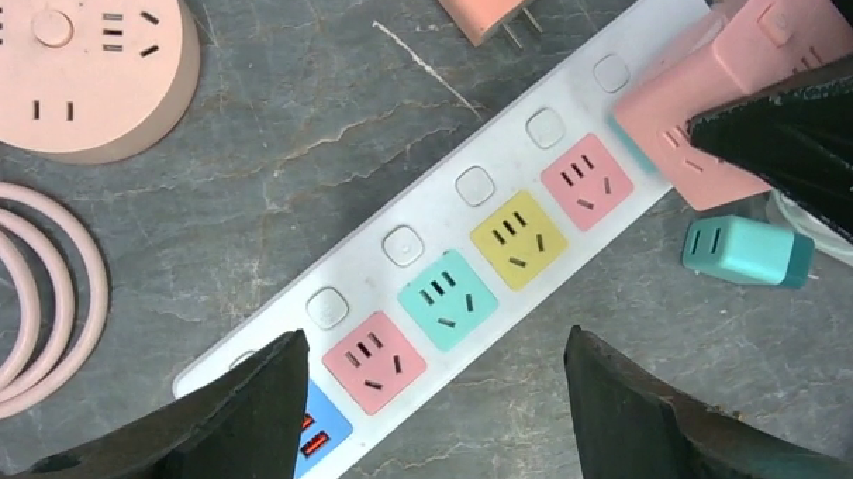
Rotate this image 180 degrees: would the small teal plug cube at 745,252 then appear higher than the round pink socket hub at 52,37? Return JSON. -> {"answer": "yes"}
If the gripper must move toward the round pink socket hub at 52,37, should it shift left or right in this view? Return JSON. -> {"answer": "left"}
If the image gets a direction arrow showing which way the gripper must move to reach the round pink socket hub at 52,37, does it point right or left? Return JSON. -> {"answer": "left"}
